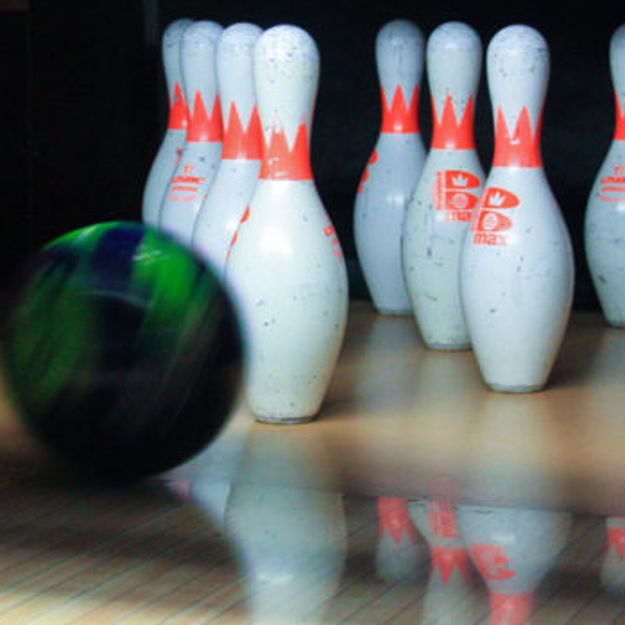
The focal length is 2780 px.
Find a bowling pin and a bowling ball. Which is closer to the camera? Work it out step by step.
Bowling pin: pixel (287, 246), depth: about 268.7 cm
Bowling ball: pixel (120, 351), depth: about 231.5 cm
Compare the depths: 231.5 < 268.7
Closer: bowling ball
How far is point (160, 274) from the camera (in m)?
2.339
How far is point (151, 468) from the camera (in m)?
2.394
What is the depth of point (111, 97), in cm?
374.4
